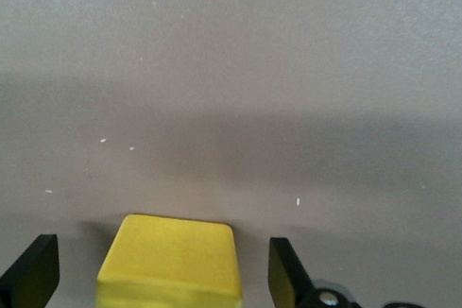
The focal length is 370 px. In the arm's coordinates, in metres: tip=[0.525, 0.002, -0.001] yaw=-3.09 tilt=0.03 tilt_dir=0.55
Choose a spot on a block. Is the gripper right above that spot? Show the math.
Block: at (170, 272)
Spot straight below the gripper: (167, 247)
Offset right in the picture ≈ 0.005 m
Offset up in the picture ≈ 0.013 m, after correcting for the viewing angle (in raw pixels, the point is below the landing spot)
Picture right, in the arm's axes = (cos(yaw), sin(yaw)) = (cos(-3.09), sin(-3.09)) = (-0.999, -0.052)
Picture up, in the arm's axes = (-sin(yaw), cos(yaw)) = (0.052, -0.999)
Move = offset right × picture right + offset up × picture up = 0.005 × (-0.999, -0.052) + 0.013 × (0.052, -0.999) = (-0.004, -0.013) m
Target = tip + move = (0.525, 0.002) + (-0.004, -0.013) = (0.521, -0.011) m
Distance to move = √((-0.004)² + (-0.013)²) = 0.014 m
Lined up (within 0.02 m)? 0.014 < 0.02, so yes
